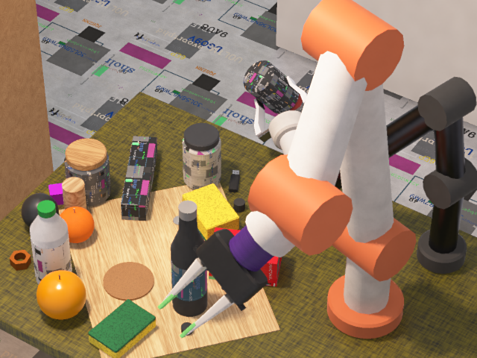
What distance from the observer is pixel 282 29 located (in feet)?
13.535

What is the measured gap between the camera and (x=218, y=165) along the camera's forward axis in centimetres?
278.7

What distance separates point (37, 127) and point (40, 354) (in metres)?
0.515

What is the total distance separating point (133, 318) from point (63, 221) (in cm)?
20.2

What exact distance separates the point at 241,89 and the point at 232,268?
6.394 ft

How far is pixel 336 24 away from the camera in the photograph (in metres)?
2.105

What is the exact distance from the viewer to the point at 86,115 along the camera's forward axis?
3.968 meters

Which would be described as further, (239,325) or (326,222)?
(239,325)

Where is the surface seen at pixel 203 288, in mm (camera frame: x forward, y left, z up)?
(2557, 59, -182)

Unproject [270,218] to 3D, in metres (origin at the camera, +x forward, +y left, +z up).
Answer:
(2.079, -0.044, -0.054)

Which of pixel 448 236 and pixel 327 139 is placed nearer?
pixel 327 139

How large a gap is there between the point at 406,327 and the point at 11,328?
0.665 meters

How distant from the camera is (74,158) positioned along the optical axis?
272.3cm

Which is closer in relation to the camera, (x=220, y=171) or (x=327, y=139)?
(x=327, y=139)

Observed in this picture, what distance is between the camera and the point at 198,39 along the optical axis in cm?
420.2

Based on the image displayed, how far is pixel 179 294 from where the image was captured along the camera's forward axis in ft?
8.390

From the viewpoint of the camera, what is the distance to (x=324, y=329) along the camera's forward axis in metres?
2.575

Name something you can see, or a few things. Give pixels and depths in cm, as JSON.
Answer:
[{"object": "jar", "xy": [201, 156], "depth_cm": 274.9}, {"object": "coaster", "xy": [128, 281], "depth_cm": 264.4}]
